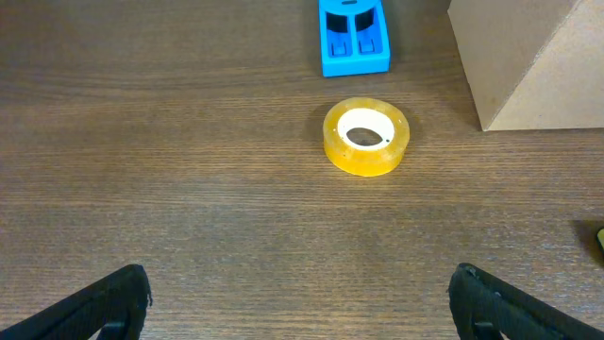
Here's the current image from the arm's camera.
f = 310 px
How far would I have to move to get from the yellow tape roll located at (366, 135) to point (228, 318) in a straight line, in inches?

Approximately 5.9 inches.

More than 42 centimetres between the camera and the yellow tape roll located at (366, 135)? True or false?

False.

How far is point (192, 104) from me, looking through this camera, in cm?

Approximately 25.5 centimetres.

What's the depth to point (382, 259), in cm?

Approximately 18.1 centimetres.

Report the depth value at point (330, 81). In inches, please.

Approximately 9.9 inches.

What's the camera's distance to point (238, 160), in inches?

Approximately 8.8 inches.

